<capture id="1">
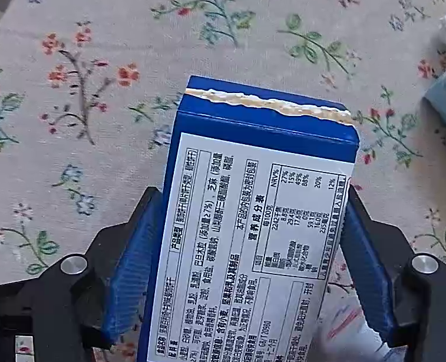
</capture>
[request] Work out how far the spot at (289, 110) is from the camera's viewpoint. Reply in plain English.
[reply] That's 11.3 centimetres.
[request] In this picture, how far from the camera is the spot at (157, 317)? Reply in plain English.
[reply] It's 10.9 centimetres away.
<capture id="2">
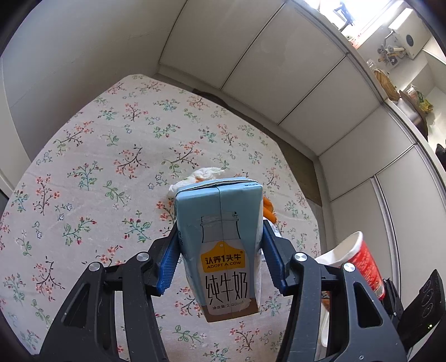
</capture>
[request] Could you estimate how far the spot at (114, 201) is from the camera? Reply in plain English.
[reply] Depth: 19.7 centimetres.
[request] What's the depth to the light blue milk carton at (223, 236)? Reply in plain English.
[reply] Depth: 9.5 centimetres.
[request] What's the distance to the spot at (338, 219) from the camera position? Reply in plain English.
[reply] It's 76.4 centimetres away.
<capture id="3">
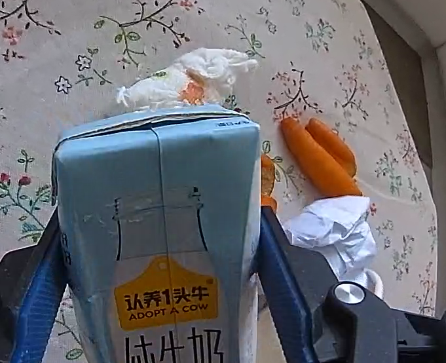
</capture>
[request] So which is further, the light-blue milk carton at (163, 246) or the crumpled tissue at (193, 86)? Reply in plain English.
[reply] Farther: the crumpled tissue
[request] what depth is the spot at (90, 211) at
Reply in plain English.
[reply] That's 9.1 centimetres.
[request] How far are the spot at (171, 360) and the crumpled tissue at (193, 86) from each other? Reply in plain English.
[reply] About 14.5 centimetres, straight-line.
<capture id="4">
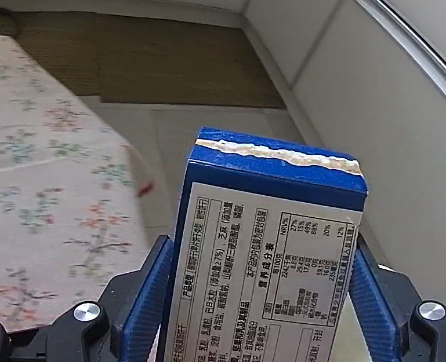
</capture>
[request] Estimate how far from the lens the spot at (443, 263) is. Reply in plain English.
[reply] Roughly 48.9 centimetres from the viewpoint.
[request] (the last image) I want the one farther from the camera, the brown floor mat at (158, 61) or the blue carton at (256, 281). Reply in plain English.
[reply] The brown floor mat sits farther back.
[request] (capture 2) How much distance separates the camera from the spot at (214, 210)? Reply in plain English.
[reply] Looks like 9.2 centimetres.
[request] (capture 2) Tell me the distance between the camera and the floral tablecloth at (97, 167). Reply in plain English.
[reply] Around 20.2 centimetres.
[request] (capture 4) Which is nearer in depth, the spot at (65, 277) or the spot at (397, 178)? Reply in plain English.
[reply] The spot at (65, 277) is closer to the camera.
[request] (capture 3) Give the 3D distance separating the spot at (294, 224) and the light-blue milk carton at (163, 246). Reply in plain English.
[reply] 12.9 centimetres
